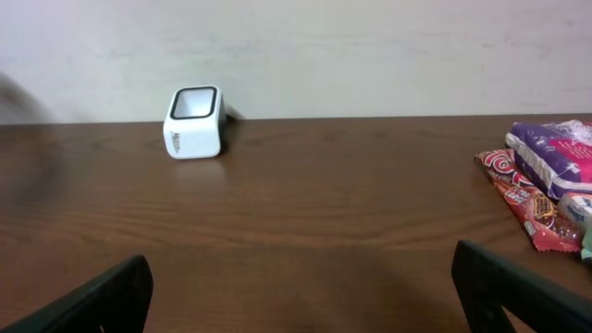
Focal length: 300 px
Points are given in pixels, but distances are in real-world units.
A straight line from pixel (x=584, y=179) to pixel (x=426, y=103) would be 11.8 inches long.
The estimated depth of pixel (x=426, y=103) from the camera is 22.7 inches.
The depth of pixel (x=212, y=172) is 18.1 inches.
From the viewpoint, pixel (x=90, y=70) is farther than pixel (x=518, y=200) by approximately 10.3 inches.
